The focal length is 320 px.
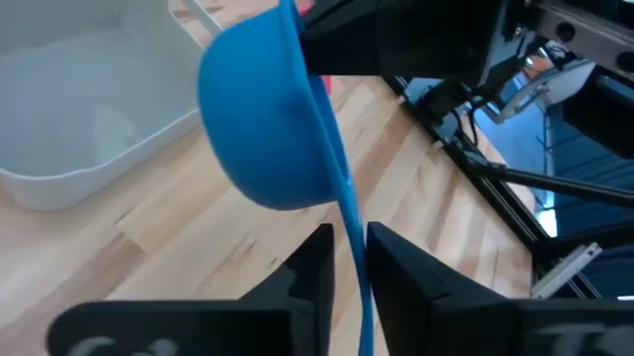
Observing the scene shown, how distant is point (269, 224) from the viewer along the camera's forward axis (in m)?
0.354

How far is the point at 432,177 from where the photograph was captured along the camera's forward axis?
23.95 inches

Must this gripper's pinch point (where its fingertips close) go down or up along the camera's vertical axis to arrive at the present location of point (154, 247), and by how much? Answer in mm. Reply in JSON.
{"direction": "down", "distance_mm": 38}

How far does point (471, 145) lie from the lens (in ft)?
2.245

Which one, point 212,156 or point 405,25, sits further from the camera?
point 212,156

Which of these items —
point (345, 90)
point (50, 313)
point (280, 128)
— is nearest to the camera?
point (280, 128)

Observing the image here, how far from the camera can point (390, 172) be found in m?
0.532

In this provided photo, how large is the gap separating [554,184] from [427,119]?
29.1 cm

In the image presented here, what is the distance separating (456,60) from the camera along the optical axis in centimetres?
13.9

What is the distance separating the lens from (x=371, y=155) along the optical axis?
52.0 centimetres

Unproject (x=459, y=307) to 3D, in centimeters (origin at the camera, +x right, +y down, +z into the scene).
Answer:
(2.3, 2.1, 5.3)

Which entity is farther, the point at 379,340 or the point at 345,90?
the point at 345,90

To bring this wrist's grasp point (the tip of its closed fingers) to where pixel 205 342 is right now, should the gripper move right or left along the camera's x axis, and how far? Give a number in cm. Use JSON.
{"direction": "left", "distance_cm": 2.3}

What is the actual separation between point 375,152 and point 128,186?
364mm

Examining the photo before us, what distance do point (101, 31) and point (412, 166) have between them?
483 mm

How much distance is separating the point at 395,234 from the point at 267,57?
6.5cm

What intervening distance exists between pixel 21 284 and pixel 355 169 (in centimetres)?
37.8

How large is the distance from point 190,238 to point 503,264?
1.992ft

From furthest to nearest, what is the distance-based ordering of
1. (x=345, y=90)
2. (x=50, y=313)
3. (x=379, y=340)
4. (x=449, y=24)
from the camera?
(x=345, y=90)
(x=379, y=340)
(x=50, y=313)
(x=449, y=24)

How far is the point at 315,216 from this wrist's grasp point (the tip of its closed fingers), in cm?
29.1

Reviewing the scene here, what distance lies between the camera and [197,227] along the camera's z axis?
0.305m

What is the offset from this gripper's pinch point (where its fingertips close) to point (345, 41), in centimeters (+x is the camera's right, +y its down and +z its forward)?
(0.1, -7.9, 2.5)

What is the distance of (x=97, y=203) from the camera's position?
0.865ft

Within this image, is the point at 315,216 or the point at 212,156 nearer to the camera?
the point at 212,156

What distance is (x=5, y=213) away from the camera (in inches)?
8.91

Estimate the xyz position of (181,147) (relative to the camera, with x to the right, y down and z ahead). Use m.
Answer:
(-0.142, -0.035, 0.330)

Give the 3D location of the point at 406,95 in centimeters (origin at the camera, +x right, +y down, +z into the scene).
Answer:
(16.5, -16.5, 60.9)
